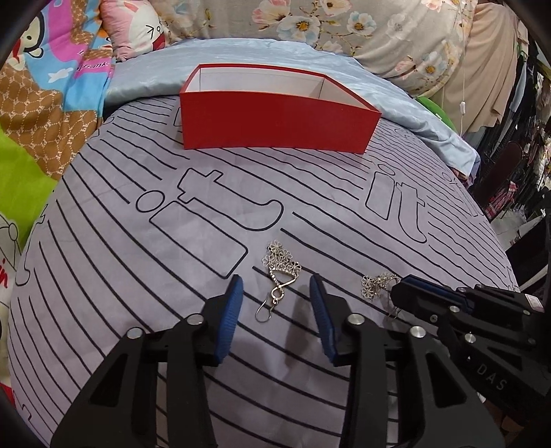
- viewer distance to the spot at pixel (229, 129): 19.8 cm
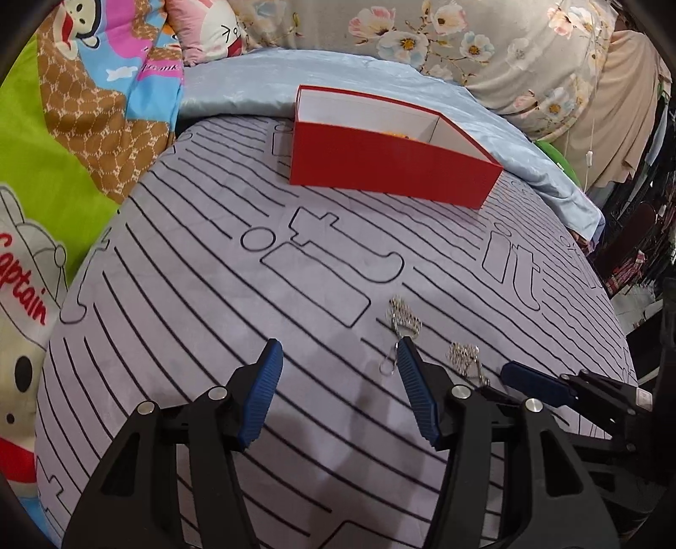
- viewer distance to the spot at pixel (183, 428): 6.1 cm
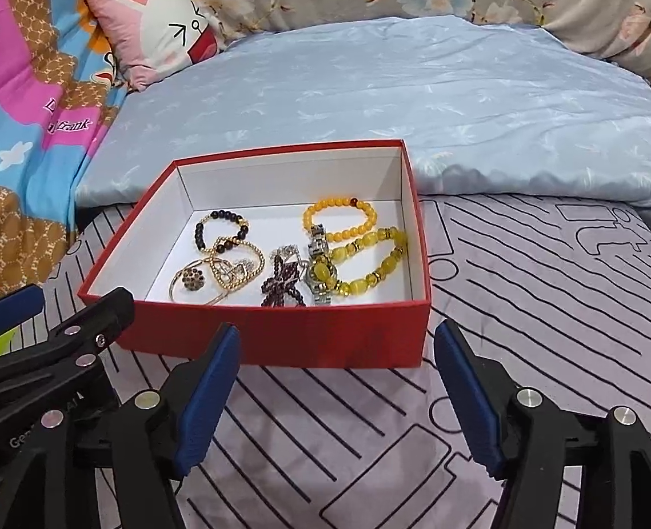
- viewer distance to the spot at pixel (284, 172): 32.7 cm
